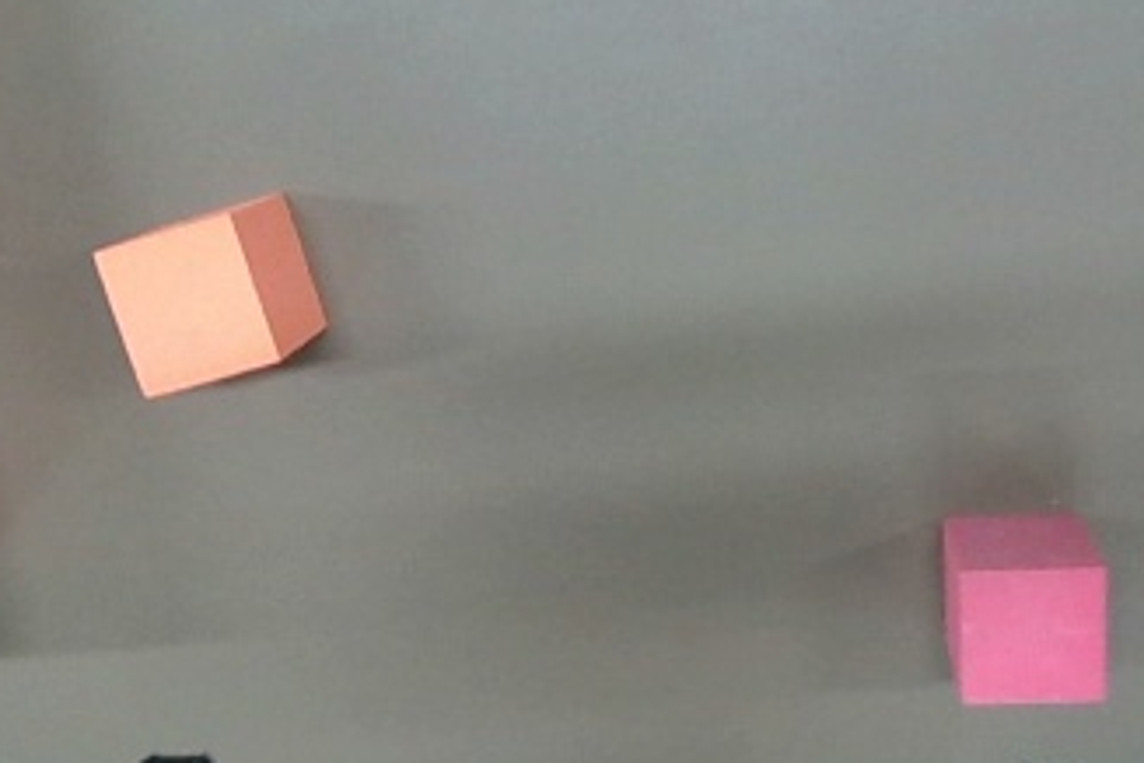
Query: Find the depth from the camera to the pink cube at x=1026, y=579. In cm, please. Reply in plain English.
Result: The camera sees the pink cube at x=1026, y=579 at a depth of 53.4cm.
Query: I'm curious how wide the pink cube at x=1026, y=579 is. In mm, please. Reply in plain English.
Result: The pink cube at x=1026, y=579 measures 63mm across.
